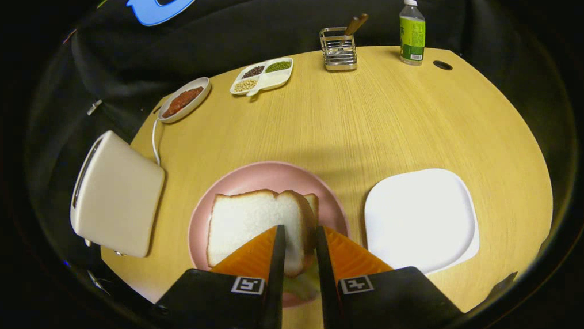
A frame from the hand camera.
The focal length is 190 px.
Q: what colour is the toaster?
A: the toaster is white.
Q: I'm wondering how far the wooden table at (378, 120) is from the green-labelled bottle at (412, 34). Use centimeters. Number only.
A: 27.8
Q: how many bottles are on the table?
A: just one
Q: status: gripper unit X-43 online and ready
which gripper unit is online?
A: unit X-43
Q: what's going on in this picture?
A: a gripper is reaching for sliced bread on a plate, on a wooden table with a toaster, a bottle and some other dishes around it.
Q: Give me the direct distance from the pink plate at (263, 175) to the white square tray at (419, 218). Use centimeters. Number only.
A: 20.8
